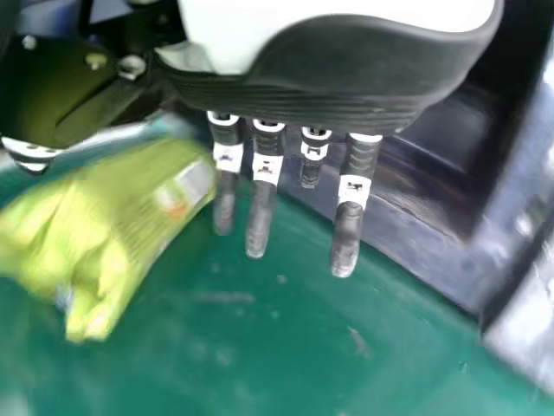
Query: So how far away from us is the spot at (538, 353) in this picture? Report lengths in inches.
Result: 5.8
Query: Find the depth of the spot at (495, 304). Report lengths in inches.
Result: 7.3
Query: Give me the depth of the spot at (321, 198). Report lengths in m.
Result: 0.272
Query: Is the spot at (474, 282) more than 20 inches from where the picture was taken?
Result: No.
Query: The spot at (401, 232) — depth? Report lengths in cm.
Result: 23.6
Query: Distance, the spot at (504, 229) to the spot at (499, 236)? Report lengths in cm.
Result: 0.6
